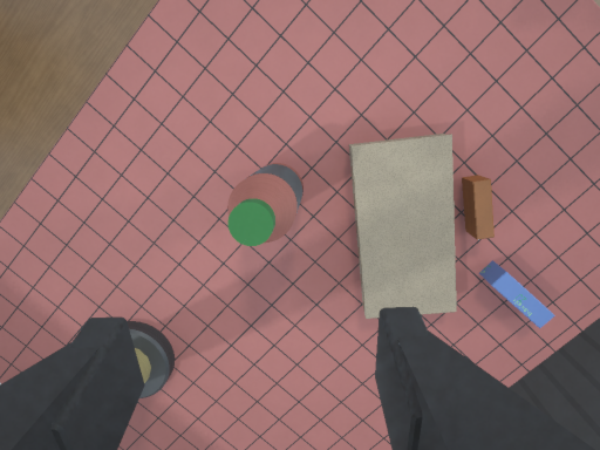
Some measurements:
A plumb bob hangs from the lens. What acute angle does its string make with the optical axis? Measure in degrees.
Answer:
approx. 15 deg
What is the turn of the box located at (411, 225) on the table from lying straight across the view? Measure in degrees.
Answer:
approx. 83 deg
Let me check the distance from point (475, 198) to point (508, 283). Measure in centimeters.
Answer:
approx. 9.0 cm
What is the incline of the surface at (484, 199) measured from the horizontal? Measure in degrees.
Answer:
approx. 0 deg
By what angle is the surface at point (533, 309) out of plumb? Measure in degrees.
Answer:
approx. 90 deg
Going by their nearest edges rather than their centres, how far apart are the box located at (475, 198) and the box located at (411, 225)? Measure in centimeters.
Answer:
approx. 1.8 cm
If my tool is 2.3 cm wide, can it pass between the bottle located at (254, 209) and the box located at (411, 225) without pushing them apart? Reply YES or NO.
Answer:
YES
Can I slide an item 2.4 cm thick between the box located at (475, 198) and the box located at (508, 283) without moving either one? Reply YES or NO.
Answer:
YES
